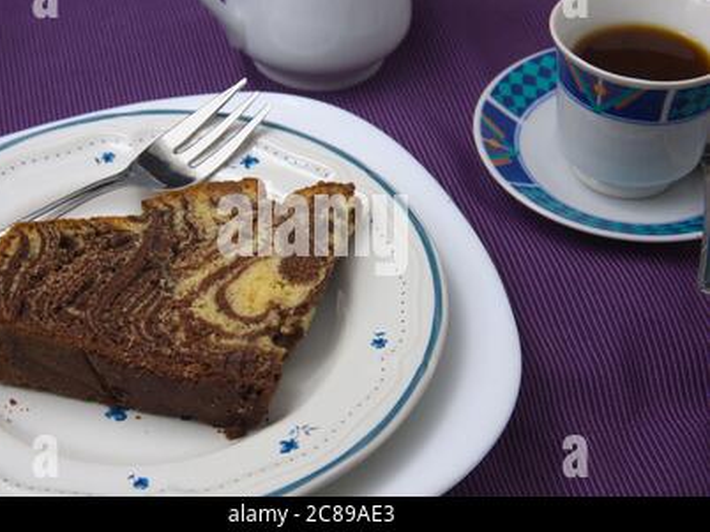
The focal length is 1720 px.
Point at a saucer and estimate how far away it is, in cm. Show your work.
Position in the image: (551, 174)
Endpoints: (479, 101), (693, 239)
Span in pixels = √((693 - 479)² + (239 - 101)²) = 255 px
True span ≈ 11.3 cm
Depth = focal length × true span / span in pixels = 1720 × 11.3 / 255 = 76.2 cm
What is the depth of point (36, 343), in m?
0.657
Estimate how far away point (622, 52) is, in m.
0.749
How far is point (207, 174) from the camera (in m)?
0.737
